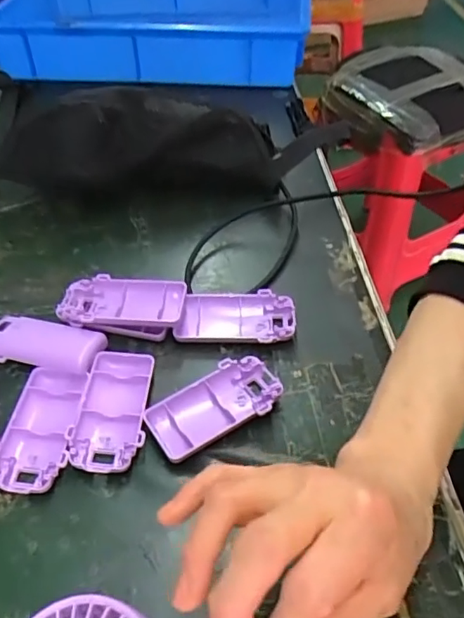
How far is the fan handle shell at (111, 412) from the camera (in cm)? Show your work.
Edges: (117, 352), (101, 473)
Actual span ≈ 8.7 cm
Span in the image = √((117 − 101)² + (473 − 352)²) = 122 px
Focal length ≈ 550 px
Depth = focal length × actual span ÷ span in the image = 550 × 8.7 ÷ 122 = 39.2 cm
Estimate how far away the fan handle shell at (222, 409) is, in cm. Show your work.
Edges: (154, 437), (271, 372)
Actual span ≈ 9.4 cm
Span in the image = √((271 − 154)² + (437 − 372)²) = 134 px
Depth = focal length × actual span ÷ span in the image = 550 × 9.4 ÷ 134 = 38.6 cm
